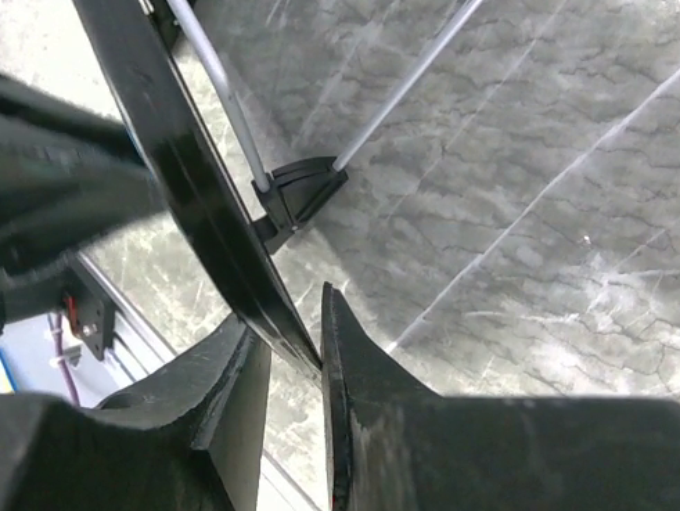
Query: How far away does the spot at (571, 82) sit from the point where this was shot?
a: 18.1 cm
b: 8.6 cm
c: 1.9 cm
d: 4.0 cm
Result: a
Query: Estimate how far the spot at (571, 82) lies from the spot at (269, 470) in the physical scene.
a: 57.7 cm
b: 29.2 cm
Result: b
Query: checking depth order, the spot at (315, 281) or the spot at (363, 112) nearer the camera?
a: the spot at (363, 112)
b: the spot at (315, 281)
Result: a
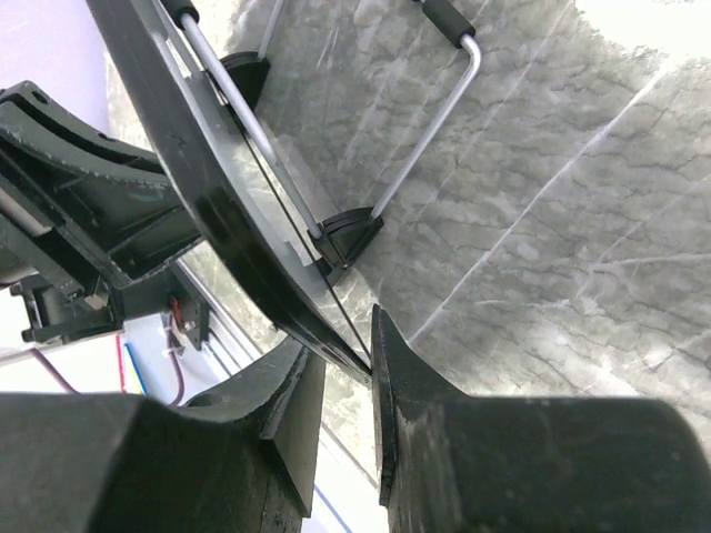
Query: How far away does the spot at (250, 406) sit from the point where this was shot?
a: 13.0 cm
b: 1.9 cm
c: 6.9 cm
d: 3.7 cm
Result: c
Query: Estimate how far the spot at (382, 324) lies from the spot at (636, 157) in the physical scene.
a: 46.3 cm
b: 22.4 cm
c: 10.9 cm
Result: c
Query: checking depth order, the spot at (636, 157) or the spot at (342, 244) nearer the camera?
a: the spot at (636, 157)
b: the spot at (342, 244)
Result: a
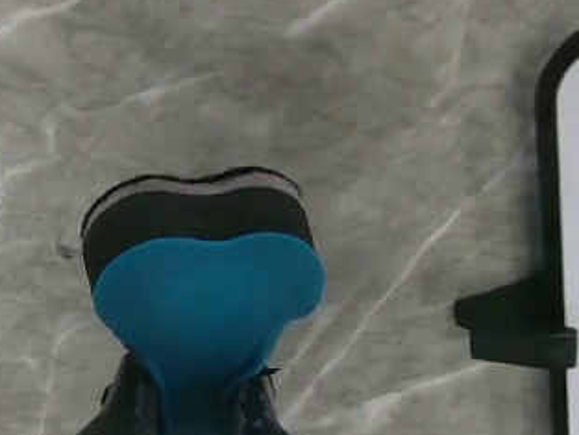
Query: How far away does the spot at (130, 156) sit from the point where this was shot?
a: 11.5 cm
b: 20.1 cm
c: 6.6 cm
Result: b
Query: Estimate how far the spot at (383, 339) lies from the spot at (219, 32) in the physical scene.
a: 11.2 cm
b: 17.0 cm
Result: a
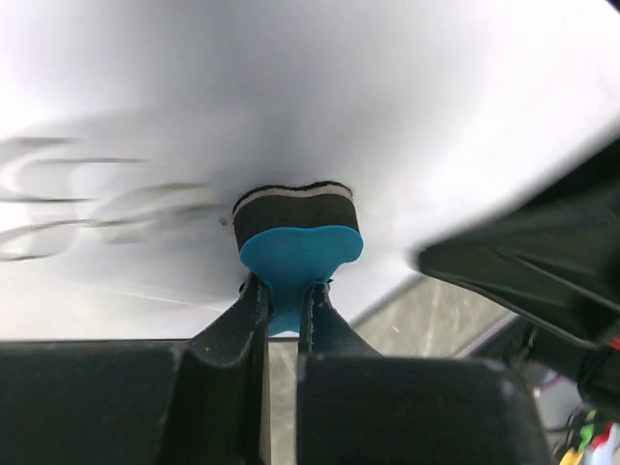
Query: How far away does the spot at (563, 354) sit from the point where this was shot?
a: 119.6 cm
b: 67.8 cm
c: 38.5 cm
Result: c
Query: Estimate how far the spot at (585, 253) lies from the spot at (442, 262) in the physical scene.
a: 5.3 cm
b: 10.0 cm
c: 2.8 cm
Result: a
